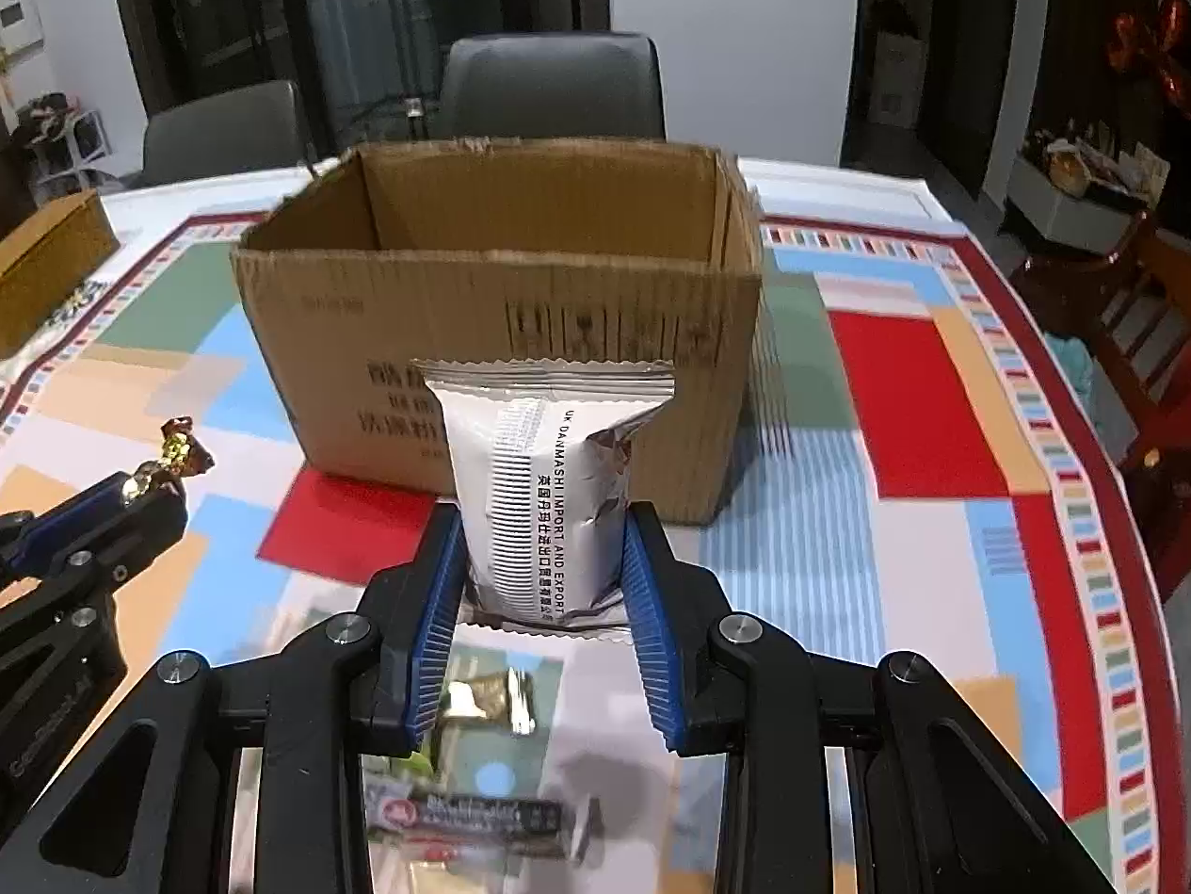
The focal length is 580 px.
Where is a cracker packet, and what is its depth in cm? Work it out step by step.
Location: (540, 434)
Opposite edges: (544, 361), (546, 624)
Apparent span = sqrt((546 - 544)^2 + (624 - 361)^2) = 263 px
True span: about 5.0 cm
Distance from the camera = focal length * true span / apparent span = 580 * 5.0 / 263 = 11.0 cm
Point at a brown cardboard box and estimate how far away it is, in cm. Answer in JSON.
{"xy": [410, 213], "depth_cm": 36.2}
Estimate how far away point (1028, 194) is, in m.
1.602
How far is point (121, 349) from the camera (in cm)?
45.6
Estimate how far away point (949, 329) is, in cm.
38.8
